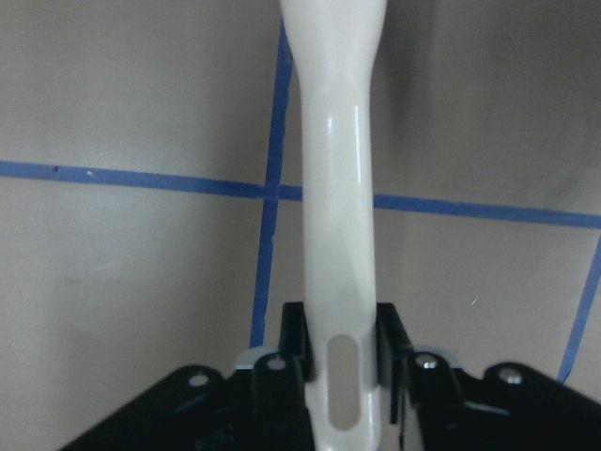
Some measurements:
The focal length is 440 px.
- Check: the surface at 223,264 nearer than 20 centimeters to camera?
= no
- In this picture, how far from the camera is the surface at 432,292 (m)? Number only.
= 0.320
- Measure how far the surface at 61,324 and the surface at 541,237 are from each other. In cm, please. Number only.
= 34.7
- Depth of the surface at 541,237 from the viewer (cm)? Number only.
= 31.4
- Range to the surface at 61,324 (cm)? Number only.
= 31.0
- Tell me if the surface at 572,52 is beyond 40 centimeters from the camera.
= no
